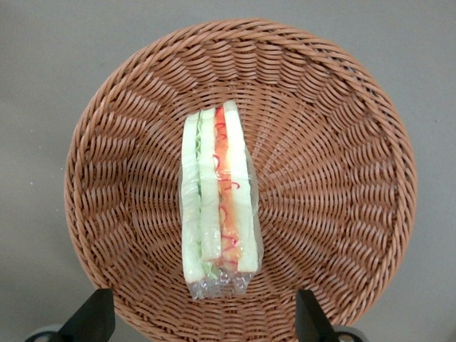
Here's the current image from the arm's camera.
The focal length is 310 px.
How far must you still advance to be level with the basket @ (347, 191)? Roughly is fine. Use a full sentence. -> Ignoring sideways offset, the basket @ (347, 191) is ahead of the fingertips along the approach axis by 14 centimeters.
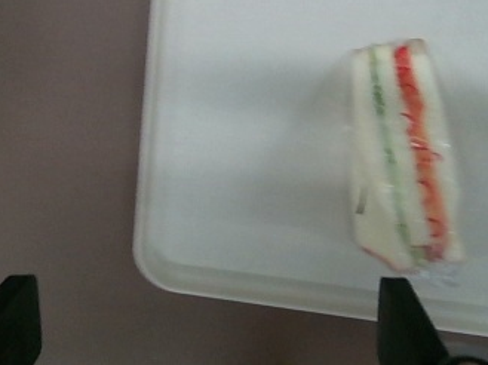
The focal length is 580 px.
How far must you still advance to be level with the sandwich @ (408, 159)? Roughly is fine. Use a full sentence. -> Ignoring sideways offset, the sandwich @ (408, 159) is ahead of the fingertips along the approach axis by 19 centimeters.
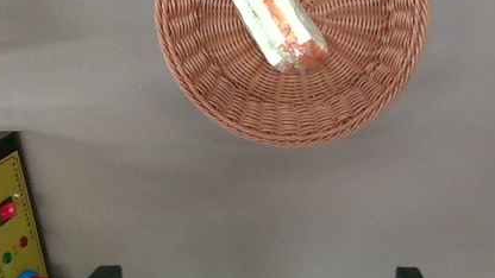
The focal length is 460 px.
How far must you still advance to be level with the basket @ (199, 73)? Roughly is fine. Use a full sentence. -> Ignoring sideways offset, the basket @ (199, 73) is ahead of the fingertips along the approach axis by 38 centimeters.
